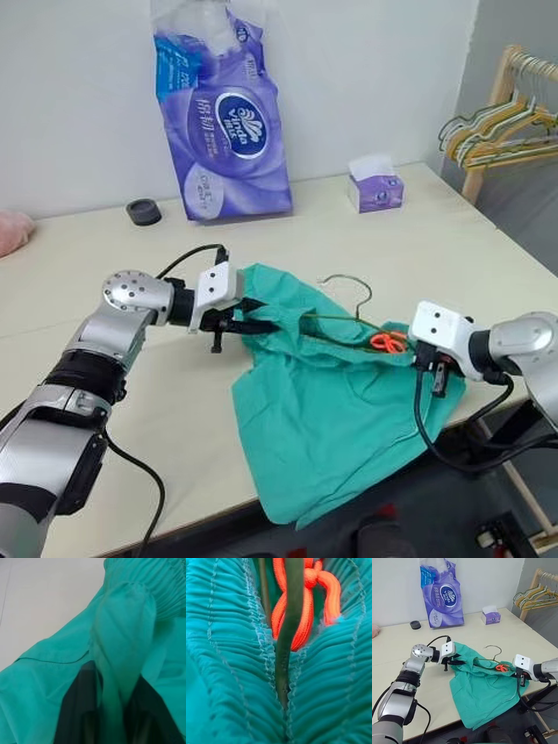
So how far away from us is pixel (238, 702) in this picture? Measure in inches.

About 3.1 in from the camera.

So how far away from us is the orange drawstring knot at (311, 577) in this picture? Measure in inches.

About 4.0 in from the camera.

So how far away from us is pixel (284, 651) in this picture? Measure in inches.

About 3.5 in from the camera.

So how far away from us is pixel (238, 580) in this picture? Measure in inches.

About 3.8 in from the camera.

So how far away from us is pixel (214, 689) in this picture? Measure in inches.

About 3.0 in from the camera.

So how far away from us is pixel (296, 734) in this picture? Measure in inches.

About 3.2 in from the camera.

